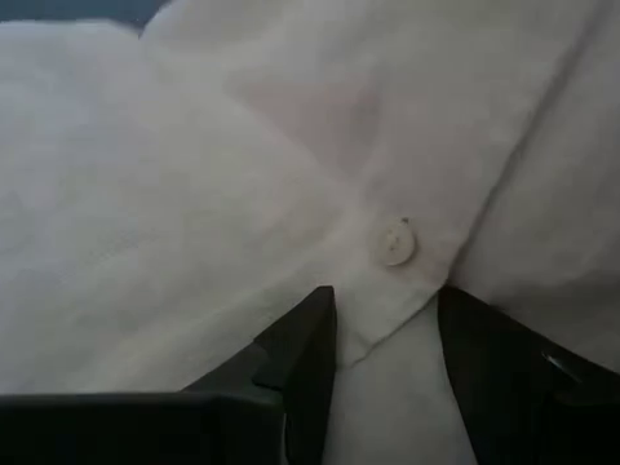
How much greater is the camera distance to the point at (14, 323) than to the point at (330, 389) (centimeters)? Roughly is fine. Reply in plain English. Around 2 cm, I think.
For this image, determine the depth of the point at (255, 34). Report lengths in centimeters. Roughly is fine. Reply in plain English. About 14 cm.
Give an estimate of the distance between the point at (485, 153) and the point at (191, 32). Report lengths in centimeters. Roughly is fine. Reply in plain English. approx 11 cm
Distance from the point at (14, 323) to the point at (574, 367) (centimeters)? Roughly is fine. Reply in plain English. I'd say 13 cm.
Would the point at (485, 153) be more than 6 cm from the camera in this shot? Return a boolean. True
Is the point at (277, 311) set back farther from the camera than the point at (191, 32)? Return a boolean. False
